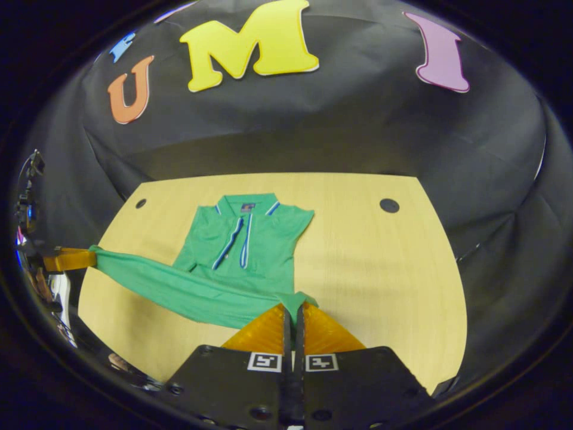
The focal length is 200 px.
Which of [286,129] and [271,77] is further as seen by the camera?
[286,129]

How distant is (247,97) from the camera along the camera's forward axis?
380mm

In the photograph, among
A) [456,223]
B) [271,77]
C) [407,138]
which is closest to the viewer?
[271,77]

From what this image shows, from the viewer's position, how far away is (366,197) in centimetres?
48.0

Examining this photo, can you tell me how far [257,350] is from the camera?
0.236 feet

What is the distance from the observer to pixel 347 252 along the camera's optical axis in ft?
1.204

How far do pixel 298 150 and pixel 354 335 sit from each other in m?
0.513

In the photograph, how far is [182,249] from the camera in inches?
15.65

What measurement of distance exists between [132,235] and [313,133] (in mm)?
641

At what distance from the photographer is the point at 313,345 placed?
0.077 meters

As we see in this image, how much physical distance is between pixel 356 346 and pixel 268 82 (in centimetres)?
51.2

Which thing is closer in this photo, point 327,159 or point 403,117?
point 403,117

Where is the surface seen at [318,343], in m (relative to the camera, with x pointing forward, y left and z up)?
(0.079, -0.016, -0.077)

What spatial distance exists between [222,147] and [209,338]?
21.64 inches

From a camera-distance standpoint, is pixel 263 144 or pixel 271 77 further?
pixel 263 144

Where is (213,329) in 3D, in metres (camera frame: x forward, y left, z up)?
(0.265, 0.135, -0.230)

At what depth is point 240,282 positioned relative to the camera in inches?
13.31

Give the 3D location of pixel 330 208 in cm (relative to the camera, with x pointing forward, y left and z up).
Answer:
(46.8, -10.9, 2.0)

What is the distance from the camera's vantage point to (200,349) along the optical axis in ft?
0.197

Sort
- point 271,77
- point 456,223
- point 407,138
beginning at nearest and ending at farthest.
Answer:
1. point 271,77
2. point 407,138
3. point 456,223

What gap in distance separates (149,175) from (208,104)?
0.489m

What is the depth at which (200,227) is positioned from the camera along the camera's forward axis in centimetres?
44.9

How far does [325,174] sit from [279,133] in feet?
0.686
